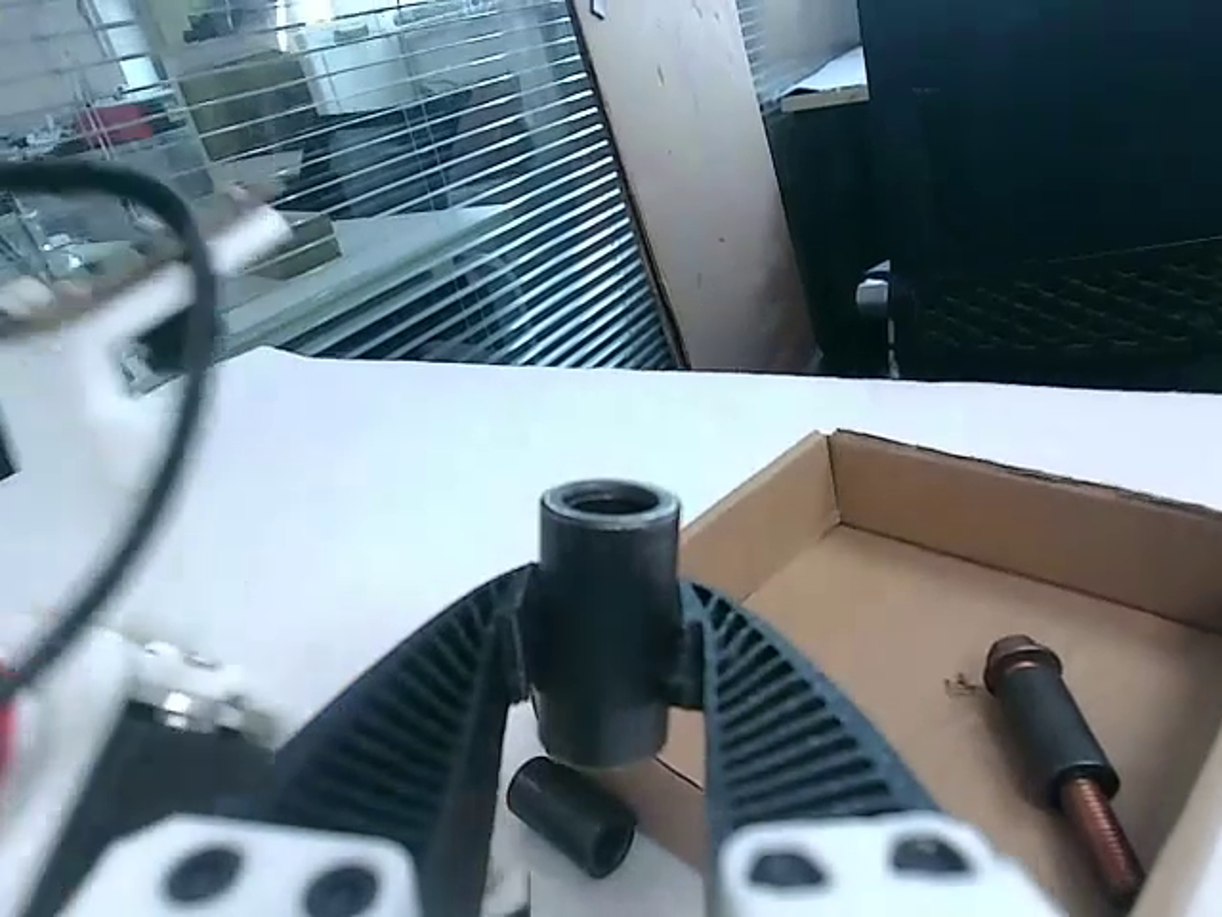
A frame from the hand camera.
Figure out the length of the upright black sleeve at (606, 661). Give it in m. Answer in a sentence.
I make the upright black sleeve at (606, 661) about 0.039 m.
Do you know how wide the upright black sleeve at (606, 661) is? Give it in m. Tell me briefly.
0.019 m
